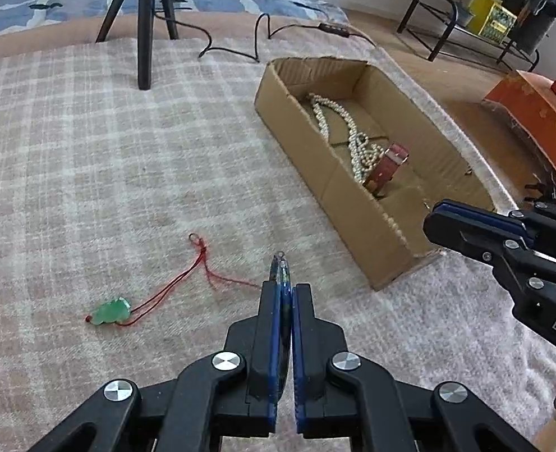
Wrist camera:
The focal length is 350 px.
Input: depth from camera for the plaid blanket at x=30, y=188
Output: Approximately 24.7 centimetres.
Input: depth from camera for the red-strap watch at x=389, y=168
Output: Approximately 31.9 centimetres.
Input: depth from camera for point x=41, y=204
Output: Approximately 24.4 centimetres.
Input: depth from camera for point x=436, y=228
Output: Approximately 16.4 centimetres.
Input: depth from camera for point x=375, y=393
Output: Approximately 6.9 centimetres.
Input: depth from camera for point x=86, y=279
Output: Approximately 22.7 centimetres.
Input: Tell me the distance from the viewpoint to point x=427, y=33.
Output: Approximately 195.0 centimetres.
